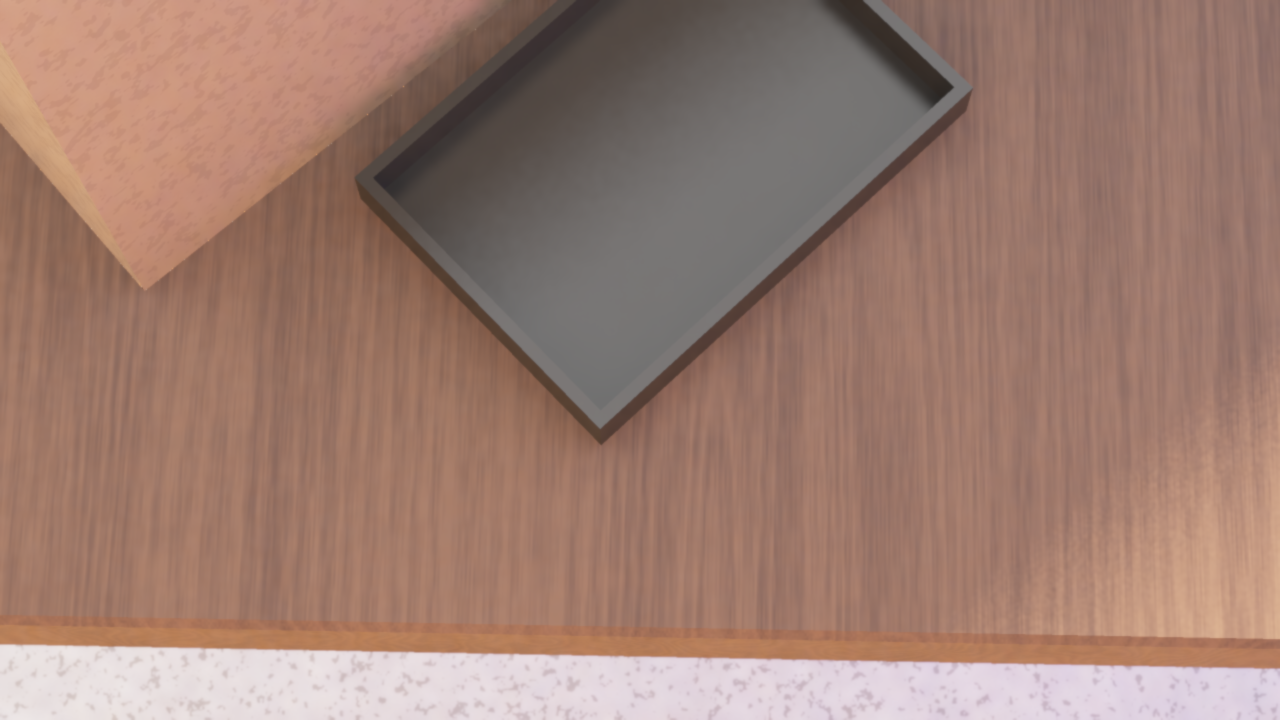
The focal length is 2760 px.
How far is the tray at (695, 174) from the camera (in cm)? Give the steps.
Actual size ~ 8.6 cm
Opposite edges: (545, 11), (787, 274)
Apparent size = sqrt((787 - 545)**2 + (274 - 11)**2) = 357 px
Depth = focal length * actual size / apparent size = 2760 * 8.6 / 357 = 66.5 cm
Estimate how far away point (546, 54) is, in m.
0.671
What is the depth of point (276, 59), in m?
0.607
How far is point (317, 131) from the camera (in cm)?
65.6
